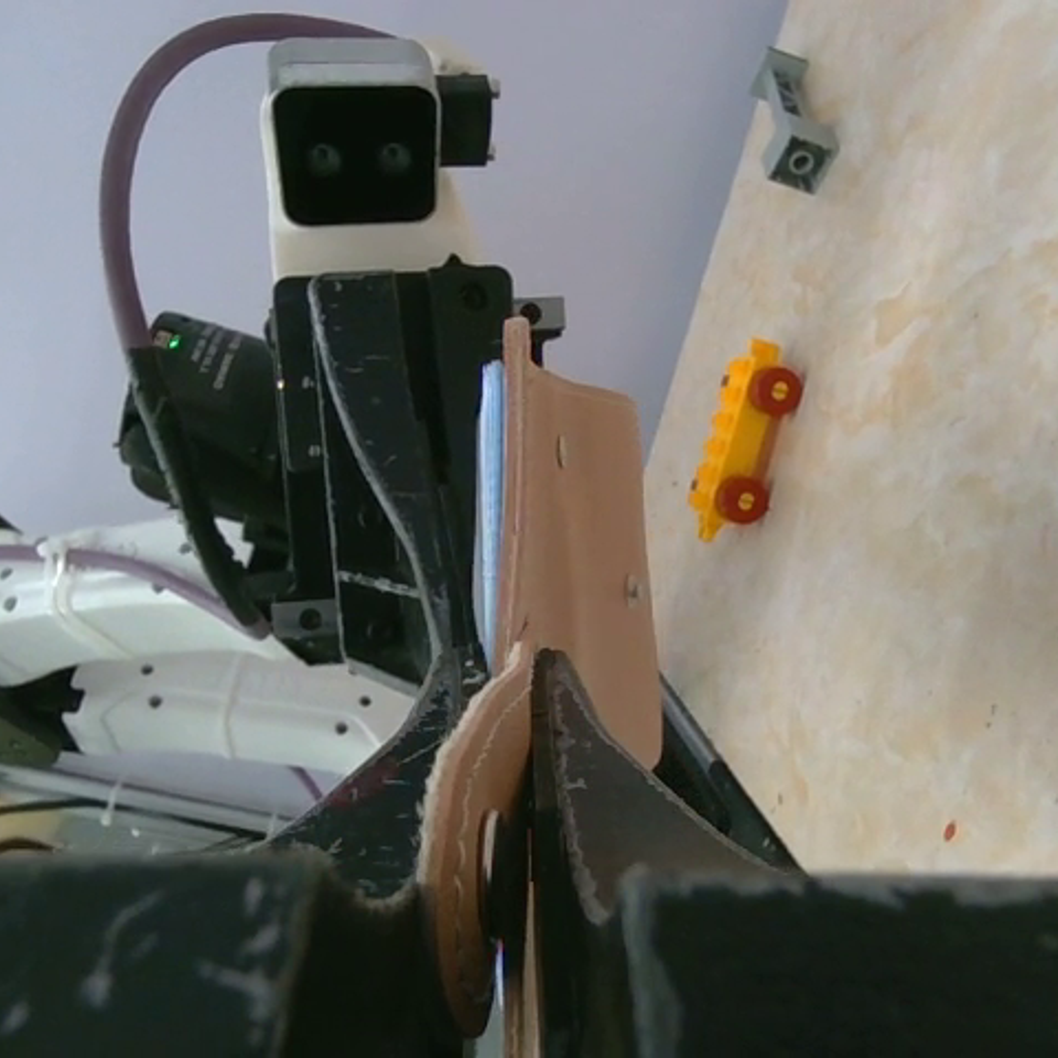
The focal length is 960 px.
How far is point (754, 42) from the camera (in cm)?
78.1
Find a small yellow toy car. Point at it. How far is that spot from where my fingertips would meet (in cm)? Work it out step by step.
Where the fingertips would meet: pixel (515, 667), depth: about 14.9 cm
Small yellow toy car: pixel (763, 386), depth: about 53.5 cm
Ahead = object depth - fingertip depth = 53.5 - 14.9 = 38.6 cm
Right of the fingertips: about 12.9 cm
Down from the fingertips: about -10.4 cm
Straight-line distance = sqrt(ahead^2 + right^2 + down^2) = sqrt(38.6^2 + 12.9^2 + (-10.4)^2) = 42.0 cm
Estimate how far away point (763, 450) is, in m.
0.548
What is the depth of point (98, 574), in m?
0.426
